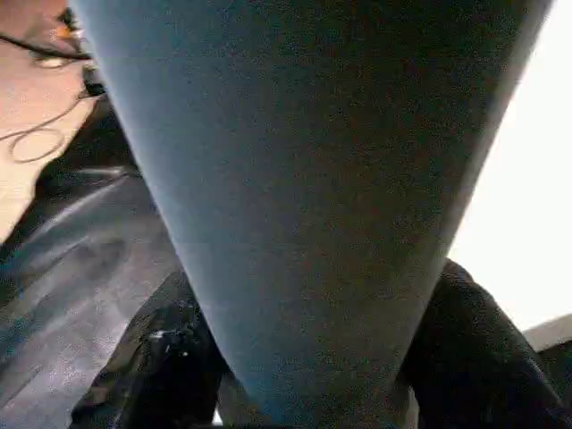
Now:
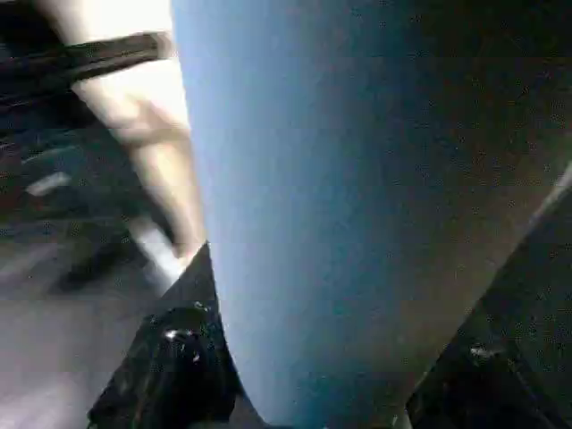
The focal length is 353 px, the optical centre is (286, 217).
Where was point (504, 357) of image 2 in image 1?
on the gripper
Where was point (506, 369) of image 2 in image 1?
on the gripper
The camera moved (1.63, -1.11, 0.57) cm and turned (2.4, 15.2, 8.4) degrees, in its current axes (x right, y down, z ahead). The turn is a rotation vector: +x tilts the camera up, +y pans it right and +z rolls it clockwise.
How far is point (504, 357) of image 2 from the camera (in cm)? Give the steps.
Match in image 1: it moves with the camera, so can't triangulate
Depth ≈ 6.7 cm
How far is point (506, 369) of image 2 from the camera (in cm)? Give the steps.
Match in image 1: it moves with the camera, so can't triangulate
Depth ≈ 6.5 cm
